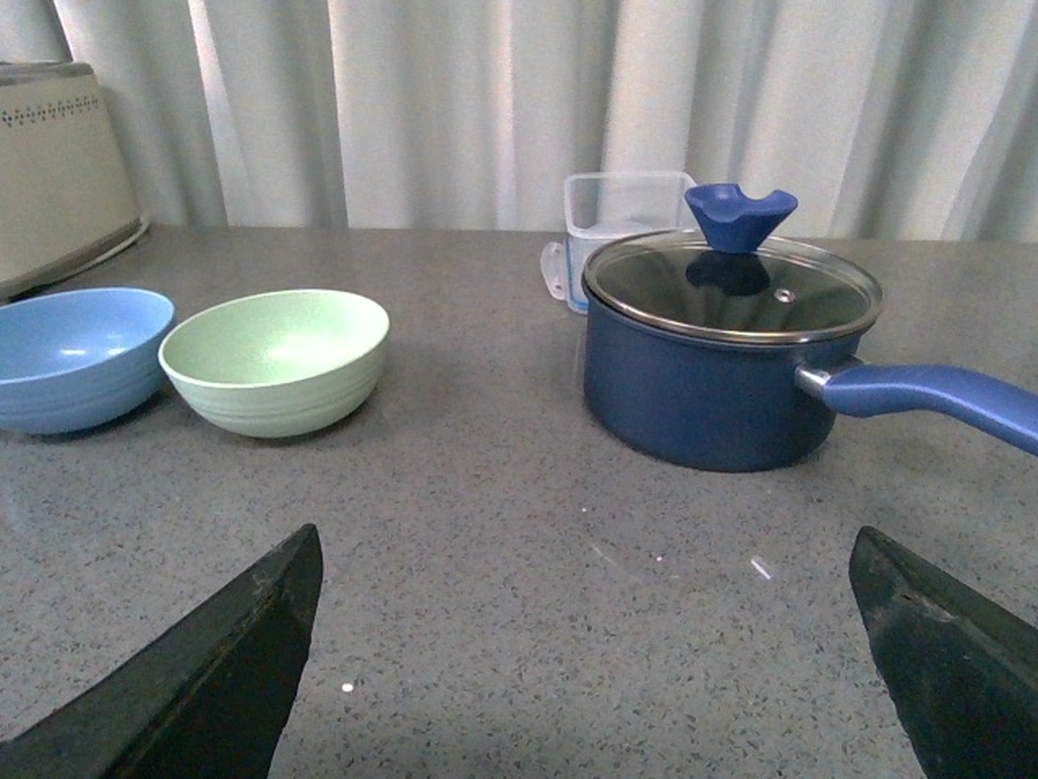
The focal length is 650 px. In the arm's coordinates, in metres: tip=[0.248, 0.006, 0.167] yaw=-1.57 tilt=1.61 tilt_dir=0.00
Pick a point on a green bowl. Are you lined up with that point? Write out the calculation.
Green bowl: at (278, 359)
Spot straight below the gripper: below the picture
Gap right in the picture ≈ -0.183 m
Gap up in the picture ≈ 0.338 m
Picture right, in the arm's axes = (cos(yaw), sin(yaw)) = (cos(-1.57), sin(-1.57)) = (0.001, -1.000)
Picture up, in the arm's axes = (-sin(yaw), cos(yaw)) = (1.000, 0.001)
Move = gap right * picture right + gap up * picture up = -0.183 * (0.001, -1.000) + 0.338 * (1.000, 0.001) = (0.338, 0.183) m
Goal = tip + move = (0.248, 0.006) + (0.338, 0.183) = (0.586, 0.189) m
Length of the move = sqrt(0.338^2 + 0.183^2) = 0.384 m
Lined up (within 0.02 m)? 0.384 >= 0.02, so no
